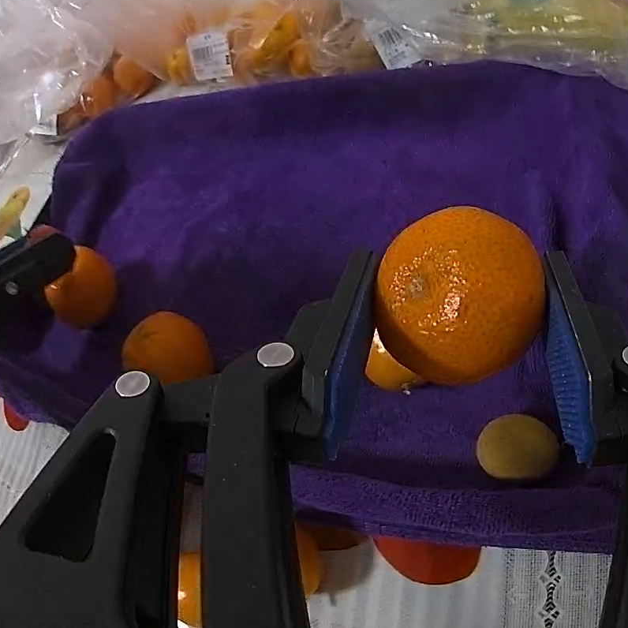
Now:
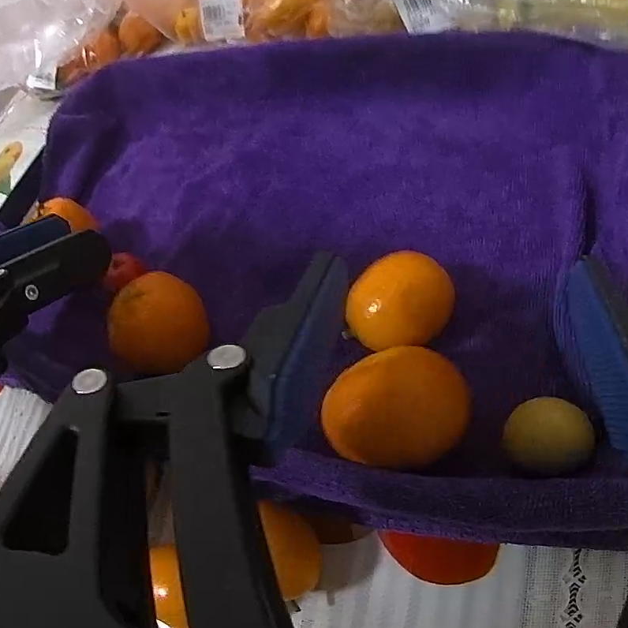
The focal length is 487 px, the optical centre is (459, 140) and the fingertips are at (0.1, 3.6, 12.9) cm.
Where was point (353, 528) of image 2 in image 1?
[352, 534]
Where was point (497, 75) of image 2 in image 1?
[471, 105]
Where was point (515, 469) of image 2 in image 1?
[489, 479]
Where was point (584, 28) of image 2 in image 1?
[548, 57]
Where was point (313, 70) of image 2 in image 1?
[298, 110]
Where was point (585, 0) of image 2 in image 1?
[546, 31]
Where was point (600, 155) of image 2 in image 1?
[568, 179]
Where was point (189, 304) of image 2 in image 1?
[196, 342]
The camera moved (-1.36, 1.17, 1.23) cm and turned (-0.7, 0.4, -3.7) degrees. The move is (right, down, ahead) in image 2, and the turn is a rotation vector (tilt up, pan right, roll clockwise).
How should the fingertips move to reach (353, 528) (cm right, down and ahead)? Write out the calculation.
In image 1: (352, 534)
Lens distortion: too large to triangulate
Estimated depth ~ 11.2 cm
Right of the camera ~ -3.2 cm
Down from the camera ~ 11.9 cm
Offset = (right, down, depth) - fingertips = (-3.2, 11.9, 11.2) - (0.1, 3.6, 12.9) = (-3.3, 8.3, -1.7) cm
Would the fingertips close on that exact spot? no
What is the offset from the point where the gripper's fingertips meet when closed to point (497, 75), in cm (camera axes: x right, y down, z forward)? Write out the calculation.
In image 1: (471, 105)
Lens distortion: small
Corrected for the turn = (471, 105) rotated by (0.7, -0.4, 3.7) degrees = (470, 100)
Disparity in x = 470 - 497 = -27 px
Pixels from centre = 470 - 459 = 11 px
Depth = (focal length * move right - pixels from centre * move ahead) / disparity = (487 * (-1.36) - 11 * 1.23) / (-27) = (-662.32 - 13.53) / (-27) = -675.85 / (-27) = 25.0 cm
Right of the camera = (x - centre x) * depth / focal length = (497 - 459) * 25.0 / 487 = 2.0 cm
Down from the camera = (y - centre y) * depth / focal length = (75 - 140) * 25.0 / 487 = -3.3 cm
Offset = (right, down, depth) - fingertips = (2.0, -3.3, 25.0) - (0.1, 3.6, 12.9) = (1.9, -6.9, 12.1) cm
Would the fingertips close on that exact spot? no
